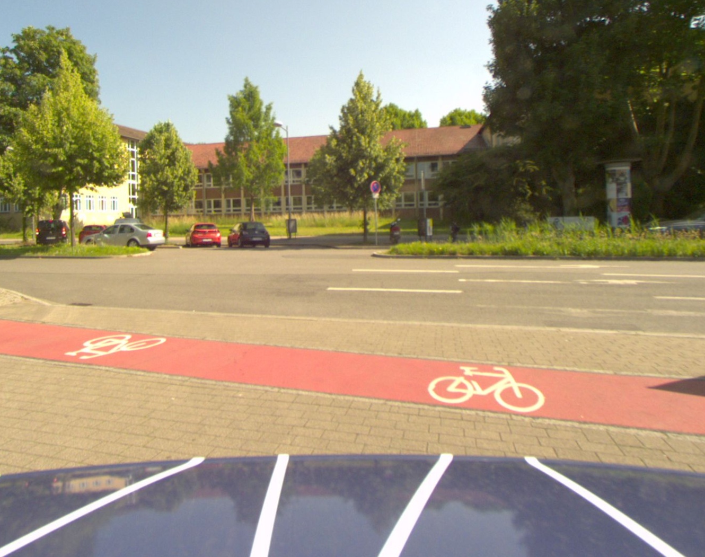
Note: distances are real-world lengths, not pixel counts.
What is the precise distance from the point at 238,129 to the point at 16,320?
125 feet

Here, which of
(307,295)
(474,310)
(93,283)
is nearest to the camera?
(474,310)

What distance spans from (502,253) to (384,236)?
14200 mm

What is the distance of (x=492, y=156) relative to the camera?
3762 centimetres

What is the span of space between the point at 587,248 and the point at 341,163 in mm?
11656

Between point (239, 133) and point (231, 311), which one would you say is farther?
point (239, 133)

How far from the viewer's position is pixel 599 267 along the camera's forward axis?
14.5 meters

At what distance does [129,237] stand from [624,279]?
65.6ft

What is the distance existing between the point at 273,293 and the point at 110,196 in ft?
180

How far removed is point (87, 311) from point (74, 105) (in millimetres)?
13598

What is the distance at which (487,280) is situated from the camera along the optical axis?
12.7m

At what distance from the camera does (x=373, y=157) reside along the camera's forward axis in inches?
956

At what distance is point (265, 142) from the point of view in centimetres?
4683

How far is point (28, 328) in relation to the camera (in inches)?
306

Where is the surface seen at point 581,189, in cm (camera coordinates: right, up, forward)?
(1472, 604, 3378)

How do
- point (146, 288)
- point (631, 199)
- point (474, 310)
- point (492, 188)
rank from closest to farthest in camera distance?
point (474, 310), point (146, 288), point (631, 199), point (492, 188)

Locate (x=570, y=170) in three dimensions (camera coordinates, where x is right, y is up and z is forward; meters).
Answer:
(13.39, 6.95, 32.13)

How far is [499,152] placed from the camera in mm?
36435

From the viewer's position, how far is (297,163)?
6129 cm

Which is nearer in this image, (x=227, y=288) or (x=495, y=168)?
(x=227, y=288)

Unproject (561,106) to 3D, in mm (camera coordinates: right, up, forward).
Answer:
(11378, 9649, 27782)

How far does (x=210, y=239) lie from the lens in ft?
85.2

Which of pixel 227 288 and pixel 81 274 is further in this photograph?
pixel 81 274
